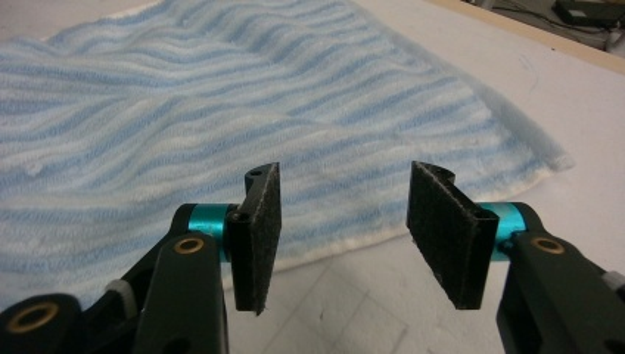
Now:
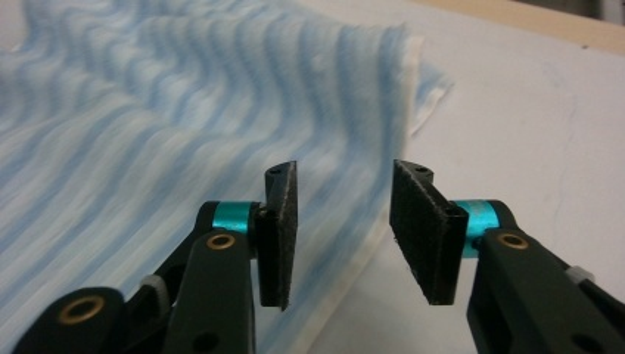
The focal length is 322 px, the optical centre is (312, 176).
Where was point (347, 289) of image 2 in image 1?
[359, 156]
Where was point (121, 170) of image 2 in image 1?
[209, 73]
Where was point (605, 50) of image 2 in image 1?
[566, 53]
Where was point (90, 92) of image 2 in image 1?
[186, 25]
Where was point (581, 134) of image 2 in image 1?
[536, 99]
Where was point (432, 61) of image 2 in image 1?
[438, 41]
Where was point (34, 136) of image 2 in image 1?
[147, 45]
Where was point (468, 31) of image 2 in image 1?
[468, 27]
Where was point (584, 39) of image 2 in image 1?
[553, 44]
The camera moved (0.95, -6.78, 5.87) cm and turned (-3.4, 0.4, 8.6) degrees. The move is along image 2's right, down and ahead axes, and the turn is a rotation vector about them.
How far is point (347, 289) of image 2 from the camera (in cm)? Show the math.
In image 1: (359, 156)
Lens distortion: small
Corrected for the turn = (359, 156) rotated by (3.4, -0.4, -8.6) degrees = (352, 130)
Parallax in y = 130 - 289 = -159 px
Pixels from centre = 130 - 176 = -46 px
Depth = (focal length · move down - pixels from centre · move ahead) / parallax = (322 · (-6.78) - (-46) · 5.87) / (-159) = (-2183.16 - (-270.02)) / (-159) = -1913.14 / (-159) = 12.0 cm
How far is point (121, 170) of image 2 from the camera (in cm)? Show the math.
In image 1: (209, 73)
Lens distortion: small
Corrected for the turn = (209, 73) rotated by (3.4, -0.4, -8.6) degrees = (188, 69)
Parallax in y = 69 - 170 = -101 px
Pixels from centre = 69 - 176 = -107 px
Depth = (focal length · move down - pixels from centre · move ahead) / parallax = (322 · (-6.78) - (-107) · 5.87) / (-101) = (-2183.16 - (-628.09)) / (-101) = -1555.07 / (-101) = 15.4 cm
